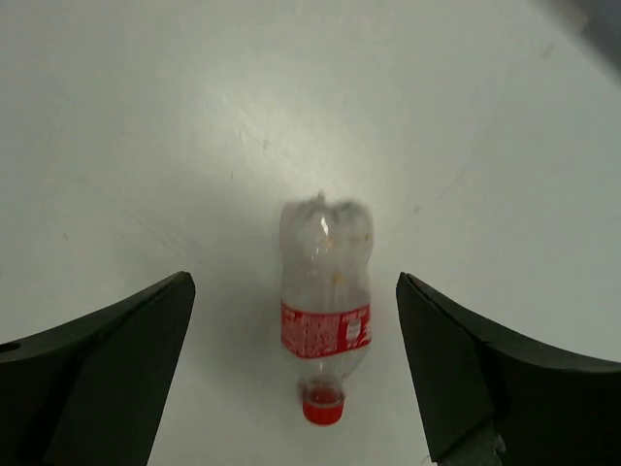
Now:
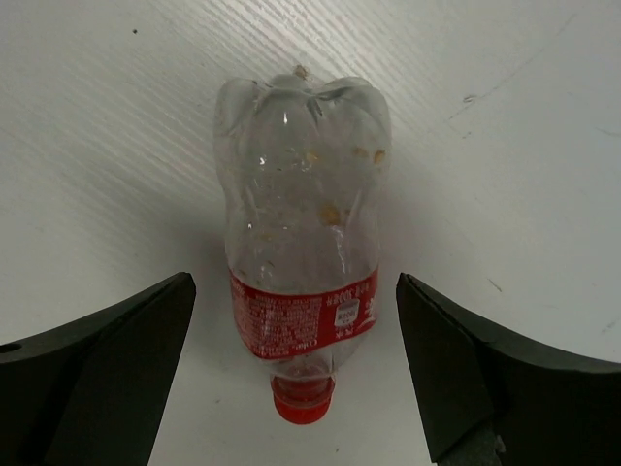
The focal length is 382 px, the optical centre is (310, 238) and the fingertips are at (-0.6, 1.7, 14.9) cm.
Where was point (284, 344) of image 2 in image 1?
[318, 347]
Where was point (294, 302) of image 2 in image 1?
[324, 318]
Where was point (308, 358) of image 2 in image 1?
[329, 365]
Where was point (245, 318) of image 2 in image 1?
[293, 333]
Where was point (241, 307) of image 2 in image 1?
[291, 326]
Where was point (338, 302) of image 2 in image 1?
[348, 320]
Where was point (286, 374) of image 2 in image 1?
[313, 380]
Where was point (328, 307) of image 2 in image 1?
[343, 323]
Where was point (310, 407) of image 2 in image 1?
[330, 408]
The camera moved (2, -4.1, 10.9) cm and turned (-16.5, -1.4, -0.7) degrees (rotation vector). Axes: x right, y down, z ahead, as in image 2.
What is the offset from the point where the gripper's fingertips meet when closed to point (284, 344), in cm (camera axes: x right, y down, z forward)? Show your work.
Match in image 1: (318, 347)
Lens distortion: small
Corrected for the turn = (318, 347) rotated by (16.5, 1.4, 0.7) degrees = (326, 234)
Parallax in y = 234 - 344 = -110 px
Pixels from centre = 234 - 238 = -4 px
Depth = (focal length × move down - pixels from centre × move ahead) / parallax = (382 × (-4.1) - (-4) × 10.9) / (-110) = (-1566.2 - (-43.6)) / (-110) = -1522.6 / (-110) = 13.8 cm
Right of the camera = (x - centre x) × depth / focal length = (284 - 310) × 13.8 / 382 = -0.9 cm
Down from the camera = (y - centre y) × depth / focal length = (344 - 238) × 13.8 / 382 = 3.8 cm
From the fingertips = (right, down, depth) - fingertips = (-0.9, 3.8, 13.8) - (-0.6, 1.7, 14.9) = (-0.3, 2.1, -1.1) cm
Would closing now pinch that exact spot? yes
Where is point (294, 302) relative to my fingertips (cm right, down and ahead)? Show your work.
Match in image 1: (324, 318)
Lens distortion: small
Corrected for the turn = (324, 318) rotated by (16.5, 1.4, 0.7) degrees = (333, 207)
Parallax in y = 207 - 302 = -95 px
Pixels from centre = 207 - 238 = -31 px
Depth = (focal length × move down - pixels from centre × move ahead) / parallax = (382 × (-4.1) - (-31) × 10.9) / (-95) = (-1566.2 - (-337.9)) / (-95) = -1228.3 / (-95) = 12.9 cm
Right of the camera = (x - centre x) × depth / focal length = (294 - 310) × 12.9 / 382 = -0.5 cm
Down from the camera = (y - centre y) × depth / focal length = (302 - 238) × 12.9 / 382 = 2.2 cm
From the fingertips = (right, down, depth) - fingertips = (-0.5, 2.2, 12.9) - (-0.6, 1.7, 14.9) = (0.1, 0.5, -2.0) cm
Would closing now pinch that exact spot? maybe
